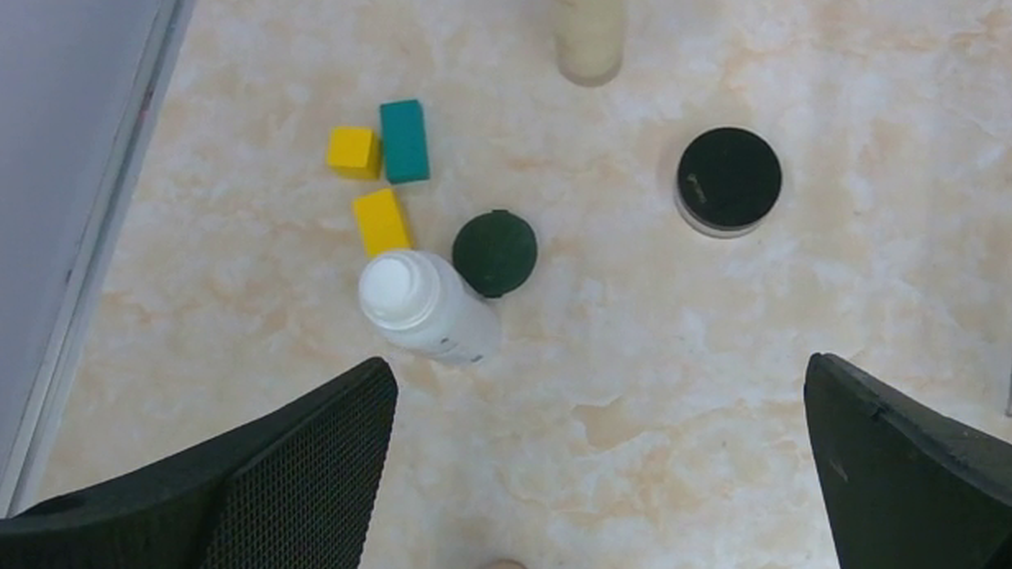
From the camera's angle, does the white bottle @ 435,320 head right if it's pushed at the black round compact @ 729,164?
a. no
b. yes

b

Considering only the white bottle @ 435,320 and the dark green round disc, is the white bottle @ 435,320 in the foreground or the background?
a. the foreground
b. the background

a

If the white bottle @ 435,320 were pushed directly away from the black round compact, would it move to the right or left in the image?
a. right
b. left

b

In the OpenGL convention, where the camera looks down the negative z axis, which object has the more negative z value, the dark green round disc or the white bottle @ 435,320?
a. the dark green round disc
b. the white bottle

a

